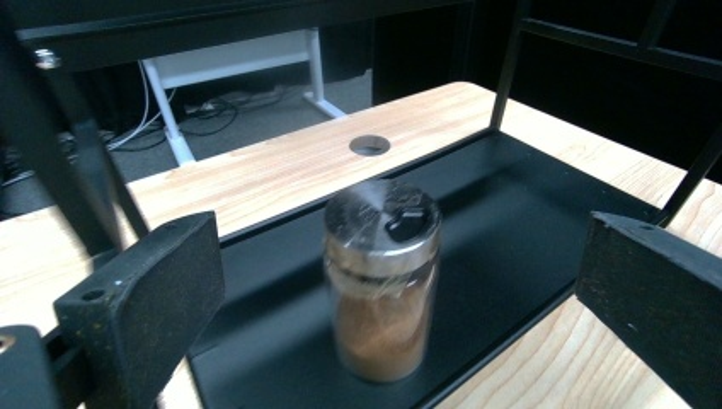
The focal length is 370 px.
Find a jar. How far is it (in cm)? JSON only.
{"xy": [382, 280], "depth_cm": 16.2}
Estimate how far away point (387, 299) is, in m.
0.168
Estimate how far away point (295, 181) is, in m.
0.392
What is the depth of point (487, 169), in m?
0.391
